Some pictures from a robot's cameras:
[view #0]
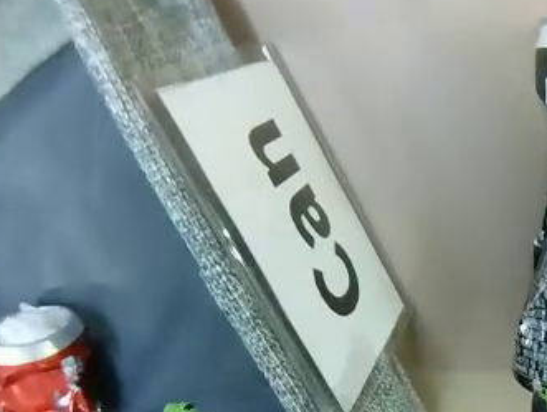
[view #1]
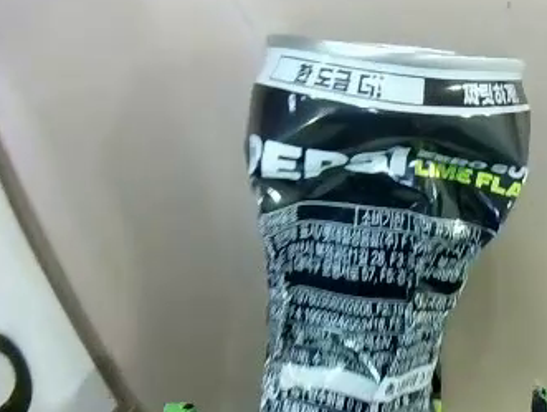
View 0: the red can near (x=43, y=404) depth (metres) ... 0.248
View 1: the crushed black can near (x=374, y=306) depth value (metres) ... 0.119
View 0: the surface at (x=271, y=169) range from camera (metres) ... 0.190
